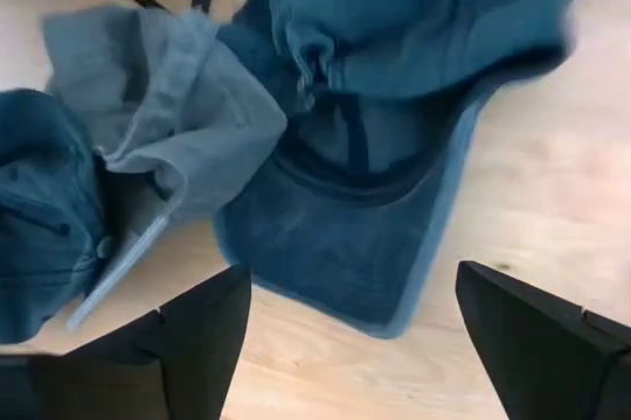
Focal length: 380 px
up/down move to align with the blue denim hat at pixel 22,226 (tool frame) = down: 2.3 inches
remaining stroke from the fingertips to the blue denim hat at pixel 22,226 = 6.8 inches
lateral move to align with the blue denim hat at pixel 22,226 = left: 9.5 inches
